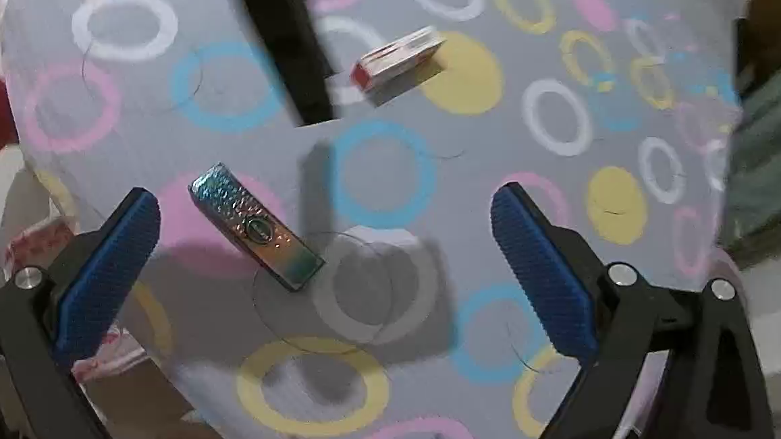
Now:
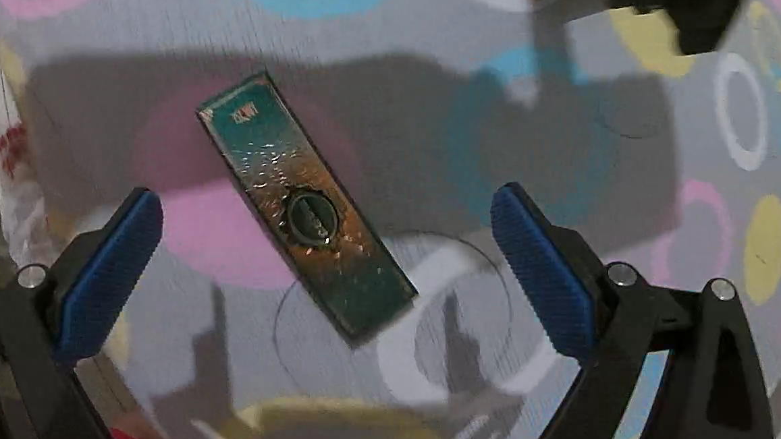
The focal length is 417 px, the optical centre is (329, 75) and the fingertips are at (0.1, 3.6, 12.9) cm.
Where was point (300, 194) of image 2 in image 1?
[250, 219]
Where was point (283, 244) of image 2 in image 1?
[247, 246]
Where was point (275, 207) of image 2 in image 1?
[239, 228]
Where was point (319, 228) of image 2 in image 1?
[264, 235]
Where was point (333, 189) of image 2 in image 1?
[267, 215]
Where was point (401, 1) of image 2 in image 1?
[286, 111]
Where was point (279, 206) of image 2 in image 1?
[241, 227]
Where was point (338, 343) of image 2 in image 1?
[289, 300]
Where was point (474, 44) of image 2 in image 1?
[332, 126]
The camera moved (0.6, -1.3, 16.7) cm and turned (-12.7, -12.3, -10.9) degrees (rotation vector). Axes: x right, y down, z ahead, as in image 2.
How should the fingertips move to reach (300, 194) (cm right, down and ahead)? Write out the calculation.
Match in image 1: (250, 219)
Lens distortion: too large to triangulate
Estimated depth ≈ 15.8 cm
Right of the camera = (x - centre x) · depth / focal length = (300 - 329) · 15.8 / 417 = -1.1 cm
Down from the camera = (y - centre y) · depth / focal length = (194 - 75) · 15.8 / 417 = 4.5 cm
Offset = (right, down, depth) - fingertips = (-1.1, 4.5, 15.8) - (0.1, 3.6, 12.9) = (-1.2, 0.9, 2.9) cm
Between the fingers? no
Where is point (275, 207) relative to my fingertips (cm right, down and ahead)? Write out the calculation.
Match in image 1: (239, 228)
Lens distortion: too large to triangulate
Estimated depth ≈ 15.6 cm
Right of the camera ≈ -2.1 cm
Down from the camera ≈ 5.1 cm
Offset = (right, down, depth) - fingertips = (-2.1, 5.1, 15.6) - (0.1, 3.6, 12.9) = (-2.2, 1.5, 2.7) cm
Between the fingers? no
